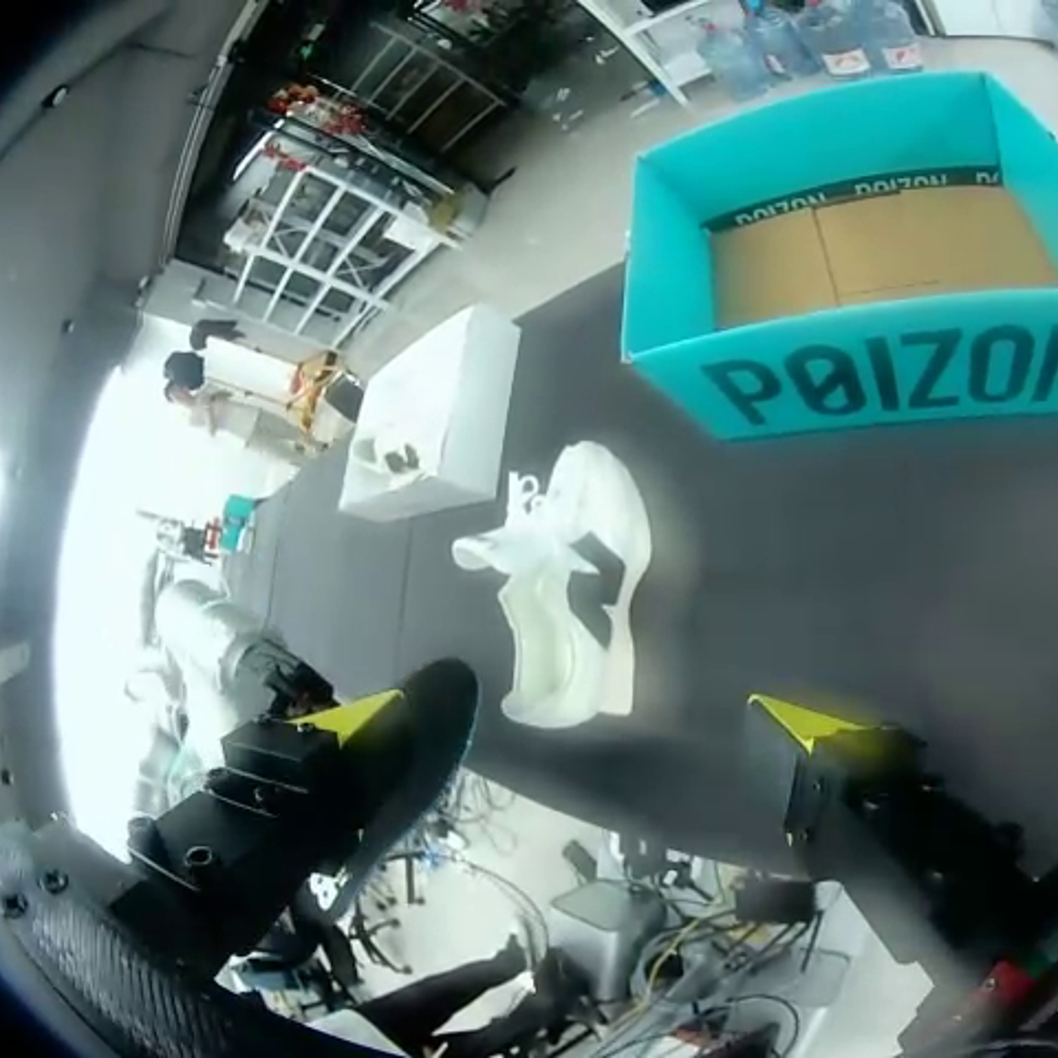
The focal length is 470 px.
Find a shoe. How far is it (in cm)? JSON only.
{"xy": [569, 545], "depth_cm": 42.6}
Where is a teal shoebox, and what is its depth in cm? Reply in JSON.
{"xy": [889, 252], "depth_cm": 32.7}
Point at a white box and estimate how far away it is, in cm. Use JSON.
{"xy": [444, 369], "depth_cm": 70.3}
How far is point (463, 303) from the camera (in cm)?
264.8
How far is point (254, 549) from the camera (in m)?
2.01
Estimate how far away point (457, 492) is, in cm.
62.9
